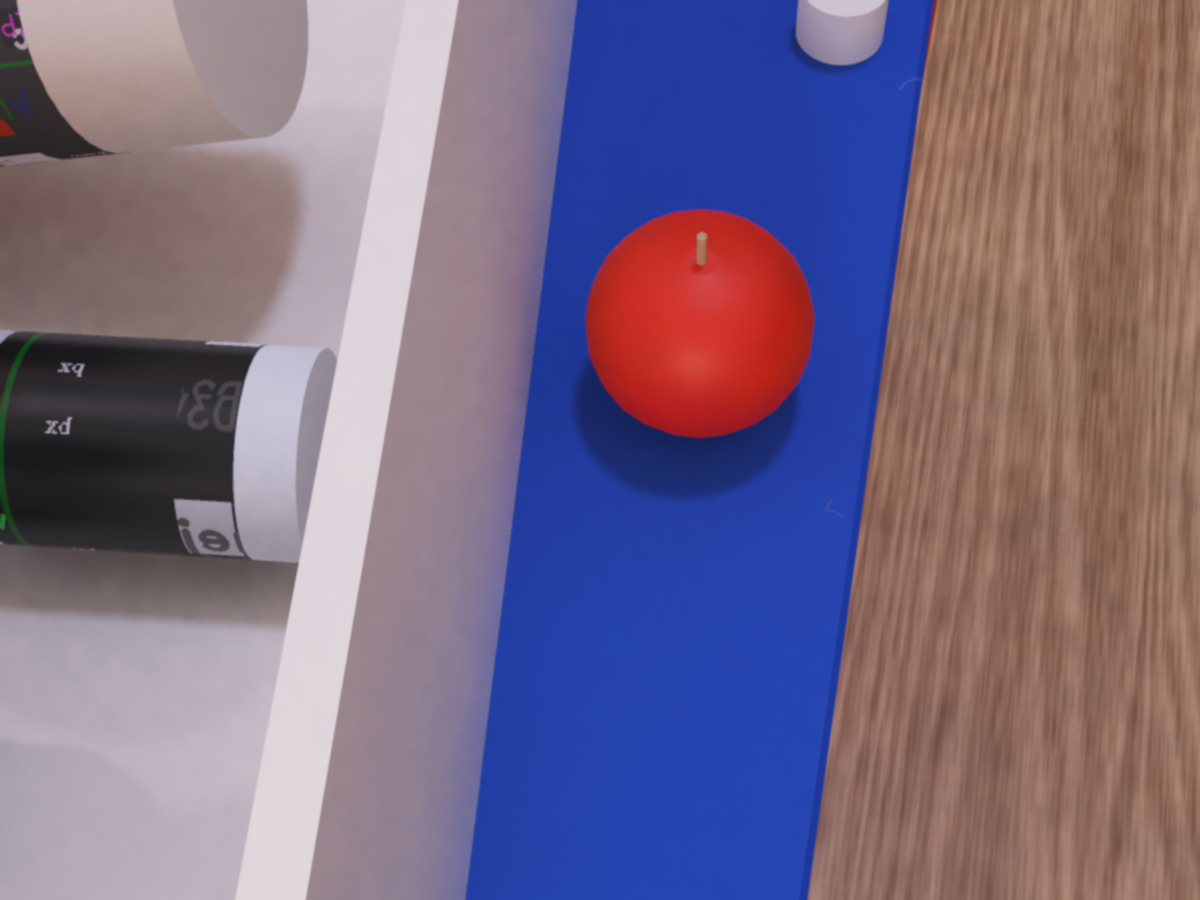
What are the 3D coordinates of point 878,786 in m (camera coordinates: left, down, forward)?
(-0.168, 0.203, 1.087)

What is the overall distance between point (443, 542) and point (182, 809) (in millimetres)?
123

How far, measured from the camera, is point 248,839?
0.26 meters

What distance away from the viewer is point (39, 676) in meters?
0.45

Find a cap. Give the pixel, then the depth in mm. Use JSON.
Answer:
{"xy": [840, 29], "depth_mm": 540}

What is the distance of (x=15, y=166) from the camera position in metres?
0.54

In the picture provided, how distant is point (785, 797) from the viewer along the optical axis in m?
0.43

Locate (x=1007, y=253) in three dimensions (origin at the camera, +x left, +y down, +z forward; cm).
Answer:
(-29.1, -14.0, 128.5)

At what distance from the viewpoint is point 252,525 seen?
433mm

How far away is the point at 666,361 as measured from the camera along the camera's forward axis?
447mm

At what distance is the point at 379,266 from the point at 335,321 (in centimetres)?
20.2

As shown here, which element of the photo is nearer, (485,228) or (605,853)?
(485,228)

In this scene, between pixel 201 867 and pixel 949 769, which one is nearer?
pixel 201 867

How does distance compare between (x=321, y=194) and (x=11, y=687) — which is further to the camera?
(x=321, y=194)

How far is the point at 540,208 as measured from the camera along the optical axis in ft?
1.64

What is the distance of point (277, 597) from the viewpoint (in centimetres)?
46.4

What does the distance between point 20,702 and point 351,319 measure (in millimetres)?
199

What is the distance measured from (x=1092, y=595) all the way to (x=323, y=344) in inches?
30.03
